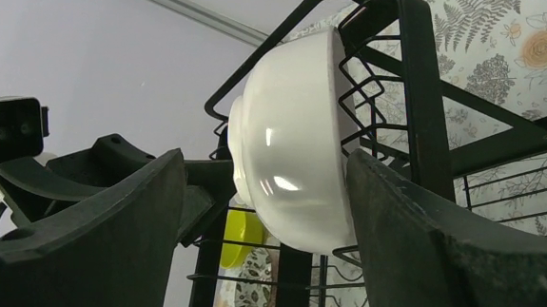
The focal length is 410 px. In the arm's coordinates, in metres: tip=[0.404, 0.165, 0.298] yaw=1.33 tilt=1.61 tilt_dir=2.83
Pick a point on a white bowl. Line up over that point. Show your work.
White bowl: pixel (289, 123)
Where the gripper would land: (286, 164)
Error right in the picture ≈ 0.009 m
Error up in the picture ≈ 0.013 m
Picture right, in the arm's axes = (cos(yaw), sin(yaw)) = (cos(1.33), sin(1.33)) = (0.238, 0.971)
Picture up, in the arm's axes = (-sin(yaw), cos(yaw)) = (-0.971, 0.238)
Move = error right × picture right + error up × picture up = 0.009 × (0.238, 0.971) + 0.013 × (-0.971, 0.238) = (-0.010, 0.012) m
Target = tip + move = (0.404, 0.165) + (-0.010, 0.012) = (0.394, 0.177) m
Distance to move = √((-0.010)² + 0.012²) = 0.016 m
Lined up already (within 0.02 m)? 0.016 < 0.02, so yes
